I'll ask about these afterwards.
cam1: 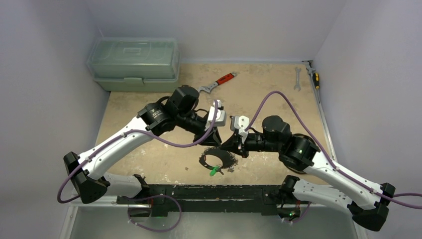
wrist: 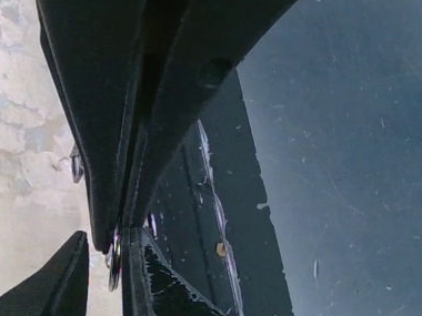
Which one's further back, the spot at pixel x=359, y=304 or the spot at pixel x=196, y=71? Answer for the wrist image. the spot at pixel x=359, y=304
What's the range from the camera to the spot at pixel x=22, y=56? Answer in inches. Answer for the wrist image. about 16.6 inches
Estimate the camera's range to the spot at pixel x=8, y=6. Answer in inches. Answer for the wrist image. about 16.9 inches
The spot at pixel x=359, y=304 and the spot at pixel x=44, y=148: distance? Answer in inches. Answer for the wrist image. about 12.6 inches
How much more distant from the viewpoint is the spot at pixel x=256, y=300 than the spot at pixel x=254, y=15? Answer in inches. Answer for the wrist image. about 13.2 inches
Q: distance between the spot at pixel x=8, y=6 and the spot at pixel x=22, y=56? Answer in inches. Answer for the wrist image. about 2.1 inches
